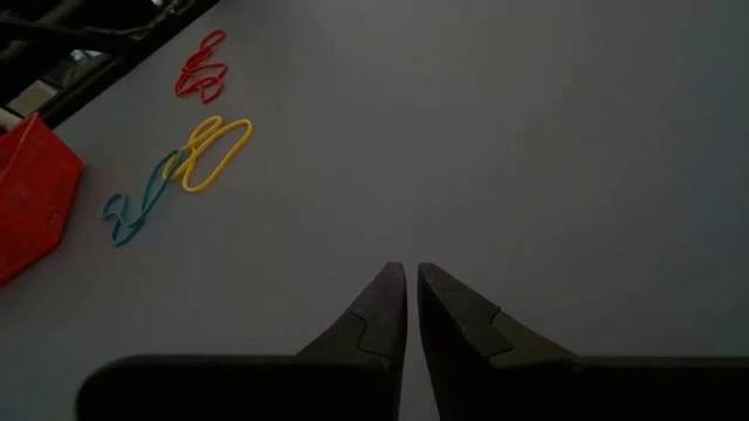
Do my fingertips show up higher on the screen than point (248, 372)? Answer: Yes
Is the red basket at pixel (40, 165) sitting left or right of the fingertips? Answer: Left
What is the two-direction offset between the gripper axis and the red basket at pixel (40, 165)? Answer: Left 30.9 centimeters / down 2.2 centimeters
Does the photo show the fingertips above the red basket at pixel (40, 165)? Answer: No
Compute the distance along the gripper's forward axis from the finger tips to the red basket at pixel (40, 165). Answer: 23.0 centimeters
